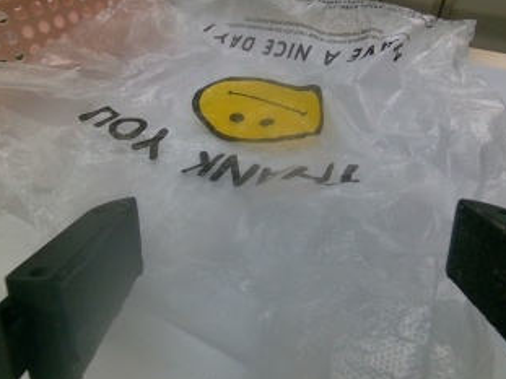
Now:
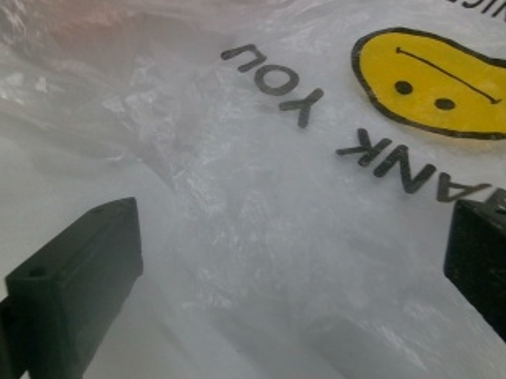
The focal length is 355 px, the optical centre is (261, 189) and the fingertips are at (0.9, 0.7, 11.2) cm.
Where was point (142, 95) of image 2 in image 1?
out of view
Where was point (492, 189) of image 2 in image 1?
[294, 168]
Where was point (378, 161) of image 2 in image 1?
[213, 170]
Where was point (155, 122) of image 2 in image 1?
[11, 172]
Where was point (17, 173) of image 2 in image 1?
out of view
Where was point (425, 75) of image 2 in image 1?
[252, 106]
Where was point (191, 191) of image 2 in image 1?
[49, 222]
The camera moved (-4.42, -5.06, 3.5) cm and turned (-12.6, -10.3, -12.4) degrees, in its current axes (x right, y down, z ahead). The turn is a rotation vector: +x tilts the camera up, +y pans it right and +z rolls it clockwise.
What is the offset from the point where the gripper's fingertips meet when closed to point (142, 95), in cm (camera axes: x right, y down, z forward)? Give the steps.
In image 1: out of view, so can't triangulate
Depth by eye ~ 23.0 cm
Right of the camera = (x - centre x) * depth / focal length = (142 - 261) * 23.0 / 355 = -7.7 cm
Down from the camera = (y - centre y) * depth / focal length = (95 - 189) * 23.0 / 355 = -6.1 cm
Offset = (right, down, depth) - fingertips = (-7.7, -6.1, 23.0) - (0.9, 0.7, 11.2) = (-8.6, -6.8, 11.8) cm
If I closed now, would that point be between the fingertips? no
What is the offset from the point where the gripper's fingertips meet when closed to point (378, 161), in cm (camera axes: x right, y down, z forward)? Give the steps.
In image 1: (213, 170)
Lens distortion: small
With the camera's turn undone = (213, 170) rotated by (12.6, 10.3, 12.4) degrees = (290, 87)
Parallax in x = 290 - 378 = -88 px
Pixels from centre = 290 - 261 = 29 px
Depth = (focal length * move right - pixels from centre * move ahead) / parallax = (355 * (-4.42) - 29 * 3.5) / (-88) = (-1569.1 - 101.5) / (-88) = -1670.6 / (-88) = 19.0 cm
Right of the camera = (x - centre x) * depth / focal length = (378 - 261) * 19.0 / 355 = 6.3 cm
Down from the camera = (y - centre y) * depth / focal length = (161 - 189) * 19.0 / 355 = -1.5 cm
Offset = (right, down, depth) - fingertips = (6.3, -1.5, 19.0) - (0.9, 0.7, 11.2) = (5.4, -2.2, 7.8) cm
If I closed now, would that point be between the fingertips? no
